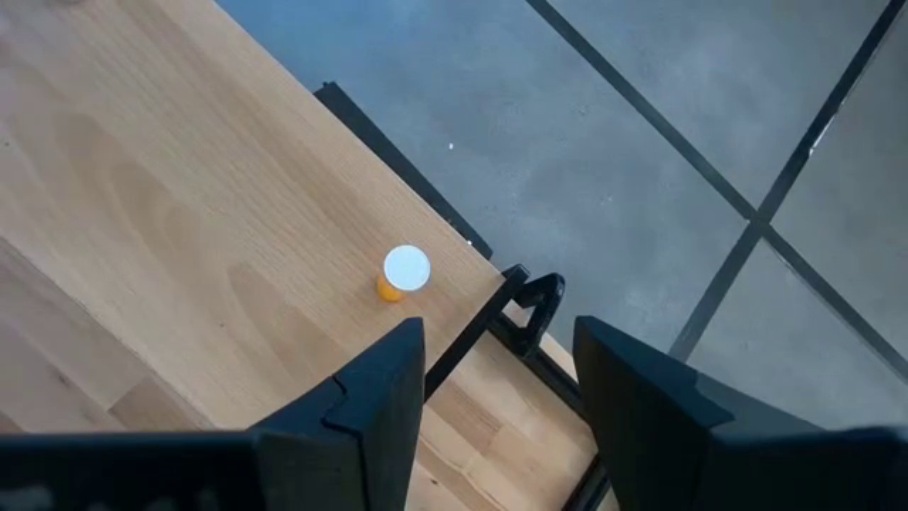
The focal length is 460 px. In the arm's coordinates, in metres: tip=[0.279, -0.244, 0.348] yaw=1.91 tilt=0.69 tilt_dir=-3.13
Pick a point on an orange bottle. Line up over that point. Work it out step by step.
Orange bottle: pixel (405, 270)
Where the gripper would land: (397, 371)
Error right in the image ≈ -0.006 m
Error up in the image ≈ 0.053 m
Image right, in the arm's axes = (cos(yaw), sin(yaw)) = (cos(1.91), sin(1.91)) = (-0.333, 0.943)
Image up, in the arm's axes = (-sin(yaw), cos(yaw)) = (-0.943, -0.333)
Move = error right * image right + error up * image up = -0.006 * (-0.333, 0.943) + 0.053 * (-0.943, -0.333) = (-0.048, -0.023) m
Goal = tip + move = (0.279, -0.244) + (-0.048, -0.023) = (0.231, -0.267) m
Distance to move = sqrt((-0.048)^2 + (-0.023)^2) = 0.053 m
Already lined up (within 0.02 m)? 0.053 >= 0.02, so no
